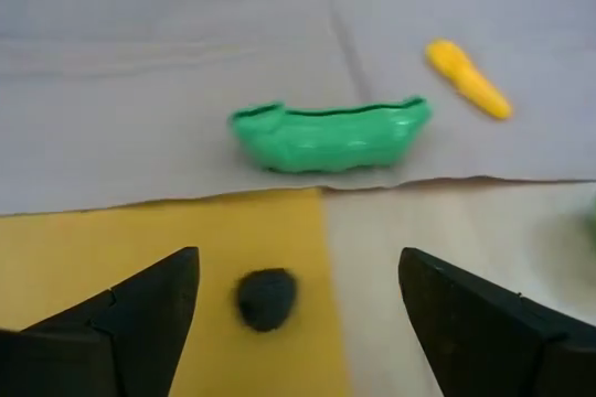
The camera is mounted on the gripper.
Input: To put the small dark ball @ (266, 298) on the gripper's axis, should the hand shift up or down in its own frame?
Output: In the gripper's frame, the vertical direction toward the small dark ball @ (266, 298) is down.
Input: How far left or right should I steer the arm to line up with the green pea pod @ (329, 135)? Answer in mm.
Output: The left/right displacement of the green pea pod @ (329, 135) relative to the tool tip is 21 mm right.
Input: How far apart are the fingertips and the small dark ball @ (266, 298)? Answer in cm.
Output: Measured at the fingertips, my distance to the small dark ball @ (266, 298) is 3 cm.
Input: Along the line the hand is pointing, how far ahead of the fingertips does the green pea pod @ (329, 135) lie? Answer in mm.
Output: Ignoring sideways offset, the green pea pod @ (329, 135) is ahead of the fingertips along the approach axis by 65 mm.
